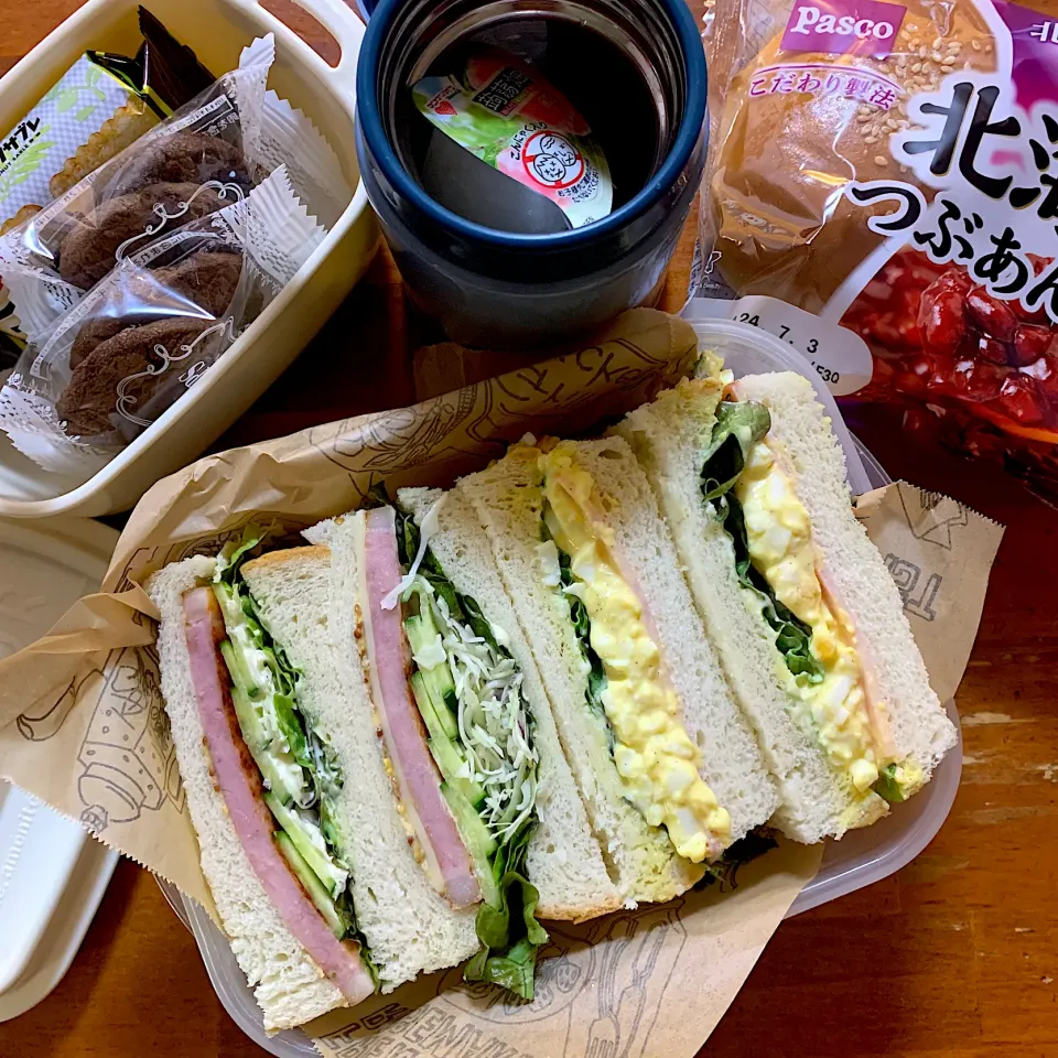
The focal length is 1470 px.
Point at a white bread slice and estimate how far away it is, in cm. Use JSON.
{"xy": [220, 843], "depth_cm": 37.2}
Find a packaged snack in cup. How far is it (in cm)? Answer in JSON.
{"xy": [511, 147], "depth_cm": 34.3}
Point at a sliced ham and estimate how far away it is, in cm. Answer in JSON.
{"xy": [250, 802], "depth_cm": 37.0}
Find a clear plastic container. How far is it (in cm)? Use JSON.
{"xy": [838, 857], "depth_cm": 39.6}
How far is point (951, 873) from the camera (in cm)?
42.2
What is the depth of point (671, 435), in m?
0.380
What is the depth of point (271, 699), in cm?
37.6
